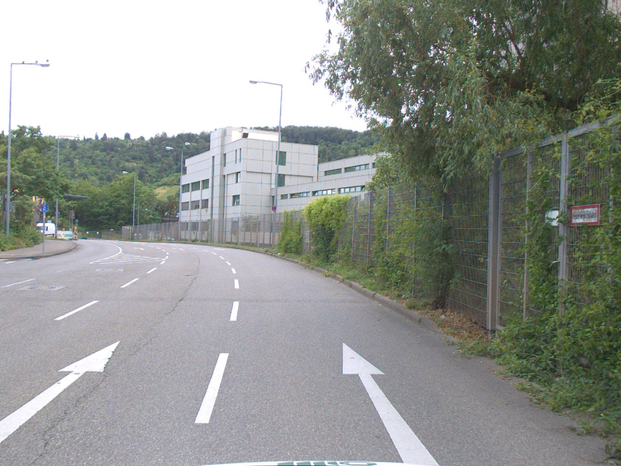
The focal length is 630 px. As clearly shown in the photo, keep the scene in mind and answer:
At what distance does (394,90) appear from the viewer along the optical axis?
10.2 metres

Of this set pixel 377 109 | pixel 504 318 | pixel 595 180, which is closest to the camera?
pixel 595 180

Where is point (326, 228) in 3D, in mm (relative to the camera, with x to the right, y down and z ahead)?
(652, -170, 26252)

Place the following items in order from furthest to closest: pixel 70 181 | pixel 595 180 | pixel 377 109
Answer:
pixel 70 181 > pixel 377 109 > pixel 595 180

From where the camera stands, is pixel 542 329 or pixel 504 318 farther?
pixel 504 318

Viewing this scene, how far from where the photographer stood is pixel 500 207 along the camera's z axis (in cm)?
921

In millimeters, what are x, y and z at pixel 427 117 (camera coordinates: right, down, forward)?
(1967, -1842, 10574)

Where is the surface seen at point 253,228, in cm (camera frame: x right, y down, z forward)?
(-468, -34, 5104)

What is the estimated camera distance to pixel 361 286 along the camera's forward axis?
54.6ft

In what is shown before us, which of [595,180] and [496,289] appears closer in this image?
[595,180]

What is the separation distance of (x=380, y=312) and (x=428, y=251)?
1495mm

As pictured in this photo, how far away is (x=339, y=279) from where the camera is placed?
2036 centimetres

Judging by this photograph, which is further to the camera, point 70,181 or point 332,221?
point 70,181

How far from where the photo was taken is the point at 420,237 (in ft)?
40.2

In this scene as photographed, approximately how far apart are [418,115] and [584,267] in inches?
205

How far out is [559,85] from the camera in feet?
34.6

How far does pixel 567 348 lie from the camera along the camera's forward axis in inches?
278

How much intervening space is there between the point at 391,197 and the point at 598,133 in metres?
10.1

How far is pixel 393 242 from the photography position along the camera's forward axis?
50.7 feet

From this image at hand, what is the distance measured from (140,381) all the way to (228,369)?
0.99m

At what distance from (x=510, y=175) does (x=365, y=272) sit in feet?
34.3

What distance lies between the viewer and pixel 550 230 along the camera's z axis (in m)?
7.58

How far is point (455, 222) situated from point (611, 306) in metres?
5.45
